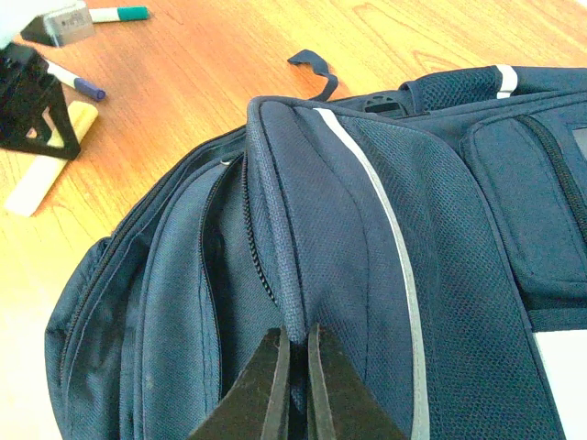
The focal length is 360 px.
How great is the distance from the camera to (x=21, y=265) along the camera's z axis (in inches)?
11.56

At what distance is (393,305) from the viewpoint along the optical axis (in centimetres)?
14.3

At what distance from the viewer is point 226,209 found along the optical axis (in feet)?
0.66

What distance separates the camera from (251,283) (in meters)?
0.18

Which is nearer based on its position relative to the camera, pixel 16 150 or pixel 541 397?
pixel 541 397

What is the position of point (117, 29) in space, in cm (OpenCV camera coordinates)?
(-19.8, -21.3, 39.9)

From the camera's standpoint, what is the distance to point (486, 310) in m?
0.17

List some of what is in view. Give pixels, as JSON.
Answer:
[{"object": "open zip", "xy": [257, 247]}]

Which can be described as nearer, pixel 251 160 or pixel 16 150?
pixel 251 160

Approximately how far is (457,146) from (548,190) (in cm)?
5.9

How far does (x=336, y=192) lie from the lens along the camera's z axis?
139mm

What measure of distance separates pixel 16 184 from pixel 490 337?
0.39 metres

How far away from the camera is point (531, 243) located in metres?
0.20

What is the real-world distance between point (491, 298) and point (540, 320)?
3.0 centimetres

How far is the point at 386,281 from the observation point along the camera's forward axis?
14.3 centimetres

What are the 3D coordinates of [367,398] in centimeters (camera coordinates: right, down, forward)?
(1.2, 3.0, 6.0)

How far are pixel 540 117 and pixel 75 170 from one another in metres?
0.38

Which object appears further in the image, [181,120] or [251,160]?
[181,120]
